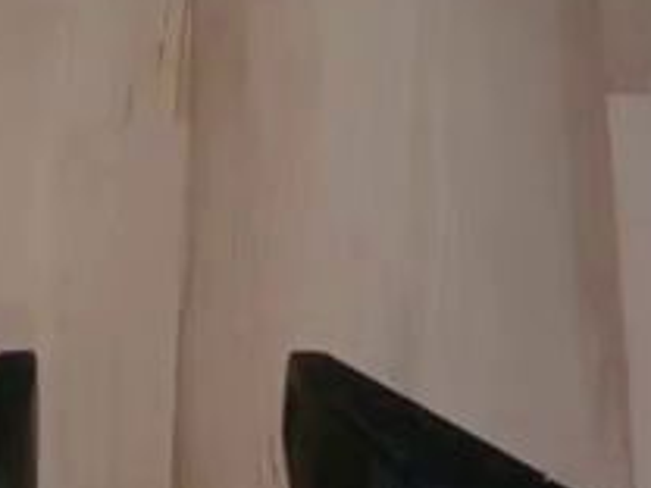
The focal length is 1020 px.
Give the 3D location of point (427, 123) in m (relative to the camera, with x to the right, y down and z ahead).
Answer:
(0.032, -0.041, 0.357)

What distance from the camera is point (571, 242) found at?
1.152ft

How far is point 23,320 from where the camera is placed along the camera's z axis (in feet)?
1.061

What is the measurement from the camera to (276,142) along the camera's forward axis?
34.9cm

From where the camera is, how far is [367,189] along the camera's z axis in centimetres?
34.9

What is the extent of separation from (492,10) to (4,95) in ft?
0.564

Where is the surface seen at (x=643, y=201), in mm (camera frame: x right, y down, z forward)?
(98, -14, 357)

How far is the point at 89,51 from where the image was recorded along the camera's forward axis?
351mm

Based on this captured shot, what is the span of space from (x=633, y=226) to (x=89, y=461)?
0.190 meters

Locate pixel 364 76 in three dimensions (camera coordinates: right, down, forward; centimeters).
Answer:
(1.1, -5.7, 35.9)

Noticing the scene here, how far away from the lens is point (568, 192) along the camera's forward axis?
356mm

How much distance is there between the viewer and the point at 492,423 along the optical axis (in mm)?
333

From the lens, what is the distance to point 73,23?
35.3 cm

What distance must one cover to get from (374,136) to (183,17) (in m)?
0.079

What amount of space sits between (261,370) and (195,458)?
0.114 ft

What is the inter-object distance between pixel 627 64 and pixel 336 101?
3.82 inches

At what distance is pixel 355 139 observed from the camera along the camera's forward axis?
353mm
